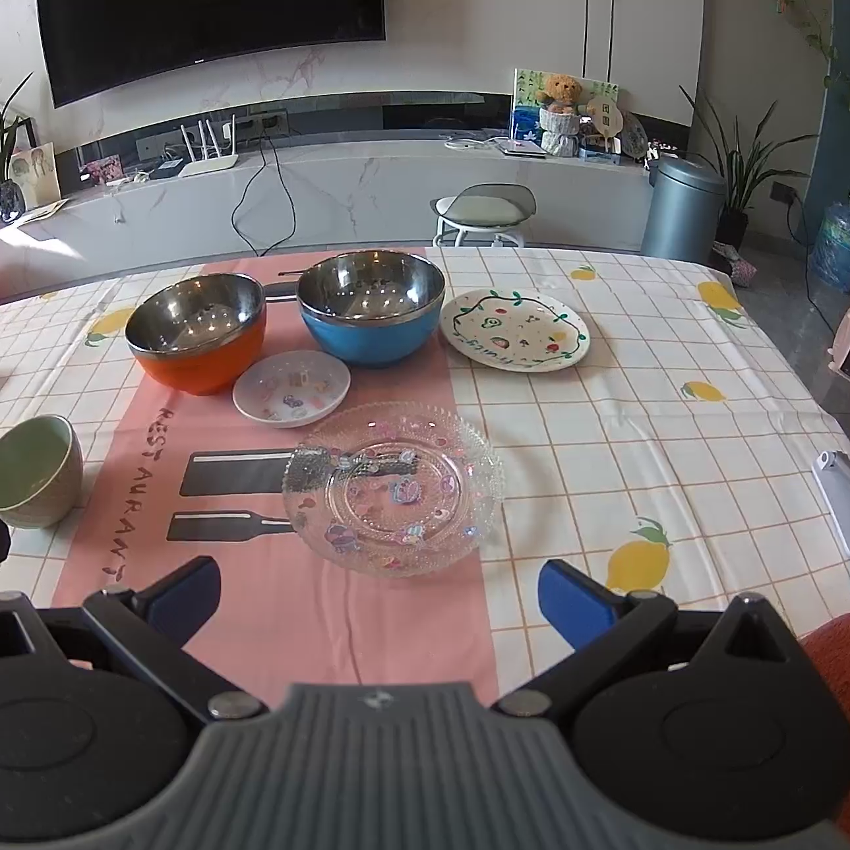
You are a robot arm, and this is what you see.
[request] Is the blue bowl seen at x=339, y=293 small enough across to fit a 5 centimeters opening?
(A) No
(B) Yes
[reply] A
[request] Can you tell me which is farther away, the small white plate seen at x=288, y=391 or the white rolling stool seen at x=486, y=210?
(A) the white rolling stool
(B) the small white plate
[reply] A
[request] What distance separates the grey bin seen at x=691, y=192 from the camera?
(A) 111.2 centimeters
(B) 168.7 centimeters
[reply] A
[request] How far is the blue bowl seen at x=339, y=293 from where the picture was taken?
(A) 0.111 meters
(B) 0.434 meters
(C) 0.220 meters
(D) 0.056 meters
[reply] B
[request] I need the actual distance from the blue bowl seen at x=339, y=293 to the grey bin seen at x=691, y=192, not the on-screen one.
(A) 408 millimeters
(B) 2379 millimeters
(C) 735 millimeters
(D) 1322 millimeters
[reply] D
